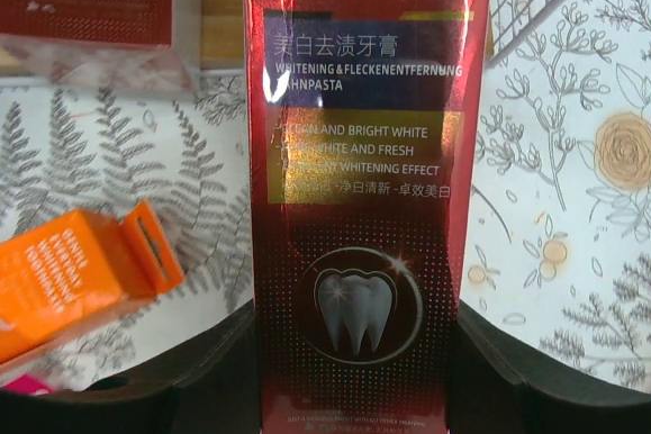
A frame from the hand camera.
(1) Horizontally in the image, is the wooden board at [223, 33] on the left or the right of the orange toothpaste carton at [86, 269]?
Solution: right
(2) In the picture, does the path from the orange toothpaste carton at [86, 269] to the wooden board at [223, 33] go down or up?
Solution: up
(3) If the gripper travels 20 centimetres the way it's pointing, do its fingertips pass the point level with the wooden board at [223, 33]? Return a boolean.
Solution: True
